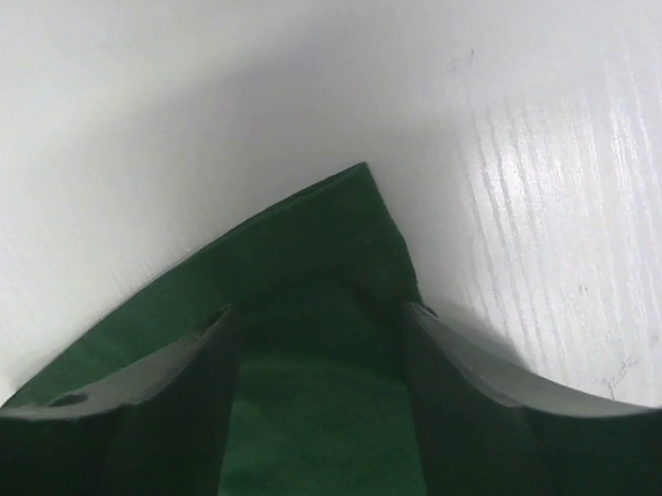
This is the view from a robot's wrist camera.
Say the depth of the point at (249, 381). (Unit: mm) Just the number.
159
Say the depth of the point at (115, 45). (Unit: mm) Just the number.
136
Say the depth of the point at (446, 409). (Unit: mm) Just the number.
93
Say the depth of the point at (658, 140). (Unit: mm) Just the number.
125
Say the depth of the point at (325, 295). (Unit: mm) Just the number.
145
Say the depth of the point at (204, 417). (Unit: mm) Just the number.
101
